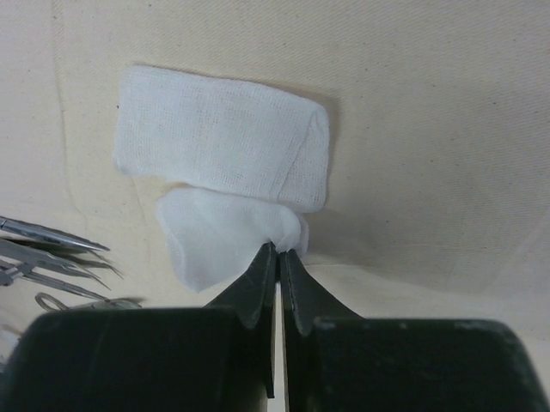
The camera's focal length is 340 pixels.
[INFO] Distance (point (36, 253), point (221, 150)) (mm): 173
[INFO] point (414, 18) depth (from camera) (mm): 83
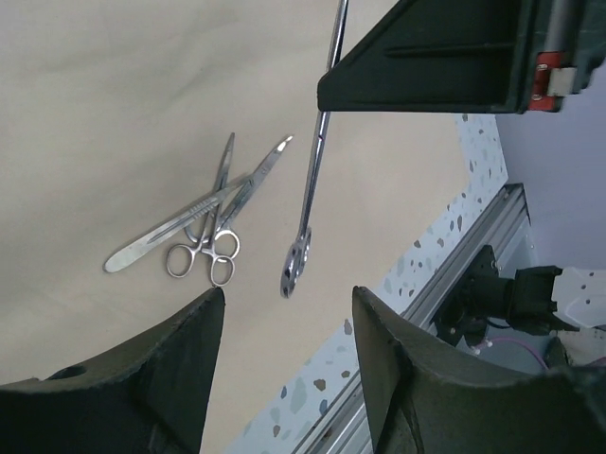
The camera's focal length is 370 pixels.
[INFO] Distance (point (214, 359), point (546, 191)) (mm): 770
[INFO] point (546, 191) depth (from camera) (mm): 708
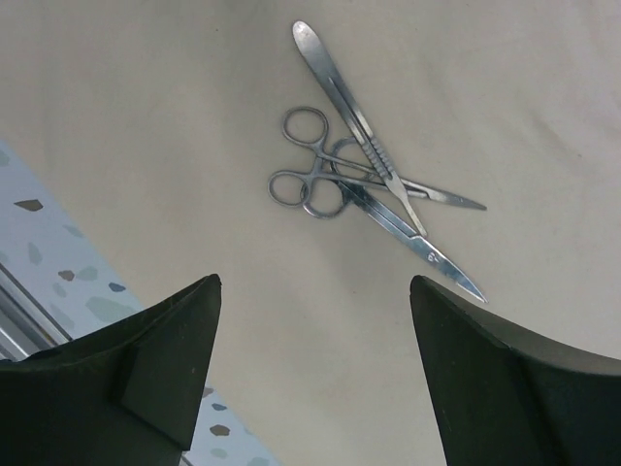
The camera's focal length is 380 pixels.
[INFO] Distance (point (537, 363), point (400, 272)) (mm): 176
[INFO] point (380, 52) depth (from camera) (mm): 199
